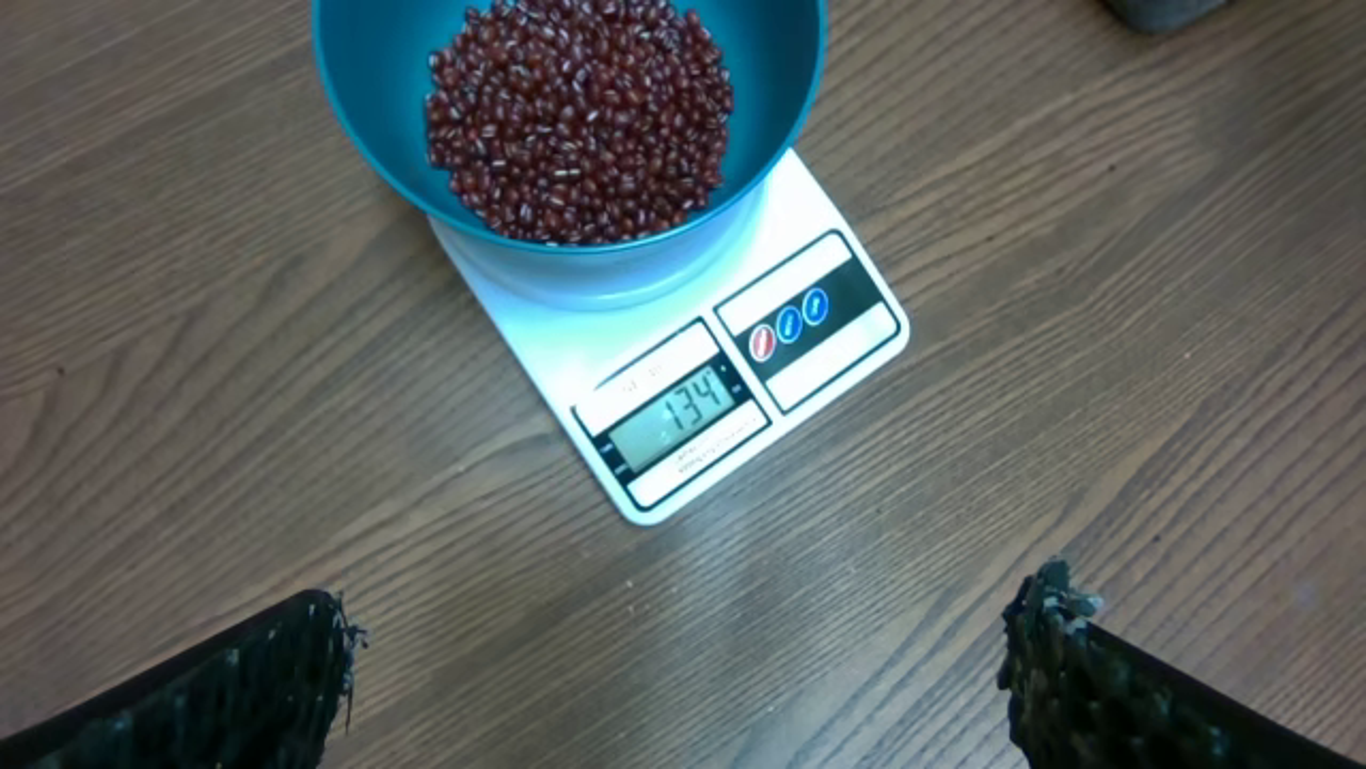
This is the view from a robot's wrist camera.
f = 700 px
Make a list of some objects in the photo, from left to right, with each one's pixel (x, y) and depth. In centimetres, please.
- blue bowl: [372, 54], 24.2 cm
- red bean: [551, 120], 26.5 cm
- white digital kitchen scale: [671, 370], 29.1 cm

